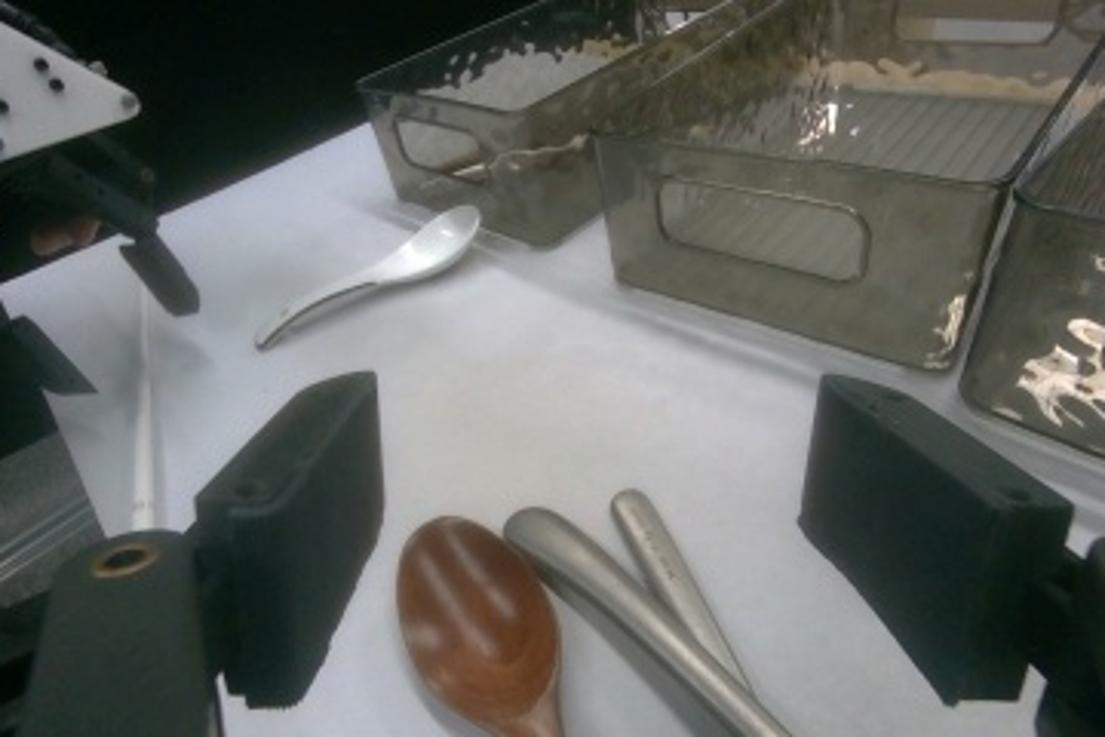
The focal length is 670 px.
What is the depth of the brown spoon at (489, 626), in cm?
18.9
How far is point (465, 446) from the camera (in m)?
0.261
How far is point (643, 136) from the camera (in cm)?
26.1
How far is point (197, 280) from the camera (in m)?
0.411
